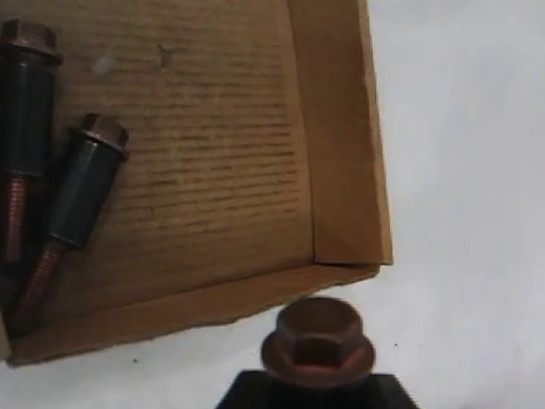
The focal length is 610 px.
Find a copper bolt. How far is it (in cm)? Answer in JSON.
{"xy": [23, 313], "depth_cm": 19.5}
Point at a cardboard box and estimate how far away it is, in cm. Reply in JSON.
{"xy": [245, 208], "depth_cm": 25.6}
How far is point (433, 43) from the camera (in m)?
0.339
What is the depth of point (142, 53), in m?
0.230
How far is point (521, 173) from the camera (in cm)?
39.3
